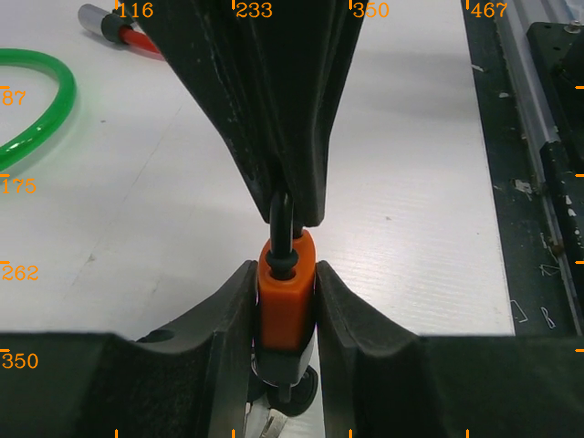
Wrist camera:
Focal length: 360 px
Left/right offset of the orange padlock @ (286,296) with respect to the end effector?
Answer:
1 mm right
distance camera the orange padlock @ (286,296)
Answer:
113 mm
